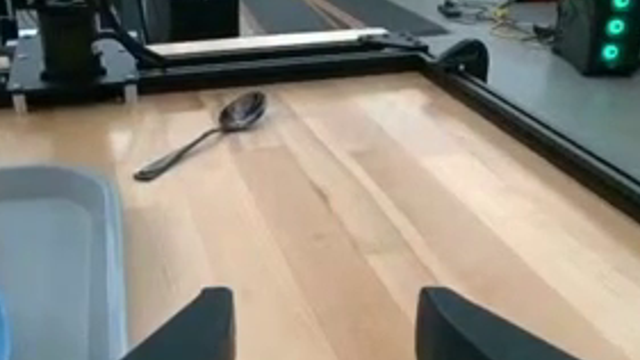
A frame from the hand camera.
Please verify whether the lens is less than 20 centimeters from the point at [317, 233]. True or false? False
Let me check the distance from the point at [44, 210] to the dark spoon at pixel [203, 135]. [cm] I get 16.7 centimeters.
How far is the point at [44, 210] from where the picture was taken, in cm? I'd say 50.1 centimeters.
